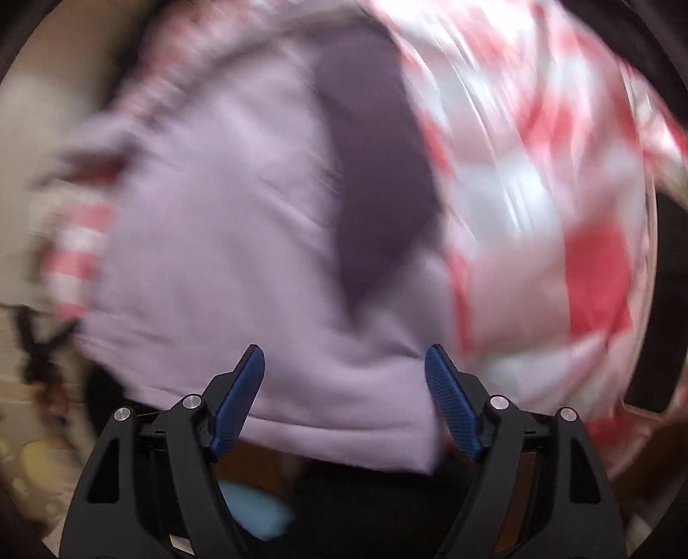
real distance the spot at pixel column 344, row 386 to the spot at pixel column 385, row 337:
34 mm
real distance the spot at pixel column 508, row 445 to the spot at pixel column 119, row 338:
280 mm
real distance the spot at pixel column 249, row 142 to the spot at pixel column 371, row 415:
199 mm
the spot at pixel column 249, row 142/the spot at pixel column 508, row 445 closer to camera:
the spot at pixel column 508, row 445
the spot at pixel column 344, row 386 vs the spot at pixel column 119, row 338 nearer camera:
the spot at pixel column 344, row 386
